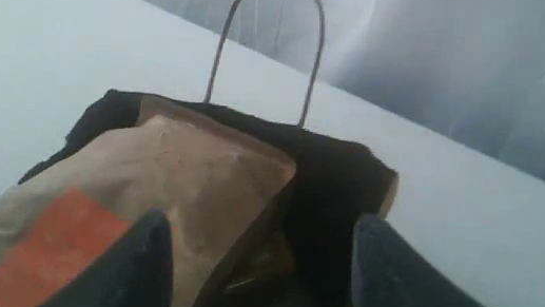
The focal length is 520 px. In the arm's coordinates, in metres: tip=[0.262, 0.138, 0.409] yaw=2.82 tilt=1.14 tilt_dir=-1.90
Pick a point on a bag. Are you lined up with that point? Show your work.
Bag: pixel (347, 189)
Where the gripper would land if it went straight down: below the image
Error right in the image ~ 0.066 m
Error up in the image ~ 0.151 m
Image right, in the arm's axes = (cos(yaw), sin(yaw)) = (cos(2.82), sin(2.82)) = (-0.949, 0.316)
Image up, in the arm's axes = (-sin(yaw), cos(yaw)) = (-0.316, -0.949)
Move = error right * image right + error up * image up = 0.066 * (-0.949, 0.316) + 0.151 * (-0.316, -0.949) = (-0.110, -0.122) m
Target = tip + move = (0.262, 0.138) + (-0.110, -0.122) = (0.152, 0.016) m
Length of the move = sqrt((-0.110)**2 + (-0.122)**2) = 0.164 m
Lined up (within 0.02 m)? 0.164 >= 0.02, so no
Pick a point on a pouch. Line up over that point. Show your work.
Pouch: pixel (136, 197)
Where the gripper would land if it went straight down: below the image
Error right in the image ~ -0.063 m
Error up in the image ~ 0.108 m
Image right, in the arm's axes = (cos(yaw), sin(yaw)) = (cos(2.82), sin(2.82)) = (-0.949, 0.316)
Image up, in the arm's axes = (-sin(yaw), cos(yaw)) = (-0.316, -0.949)
Move = error right * image right + error up * image up = -0.063 * (-0.949, 0.316) + 0.108 * (-0.316, -0.949) = (0.026, -0.122) m
Target = tip + move = (0.262, 0.138) + (0.026, -0.122) = (0.288, 0.016) m
Length of the move = sqrt(0.026**2 + (-0.122)**2) = 0.125 m
Lined up already (within 0.02 m)? 0.125 >= 0.02, so no
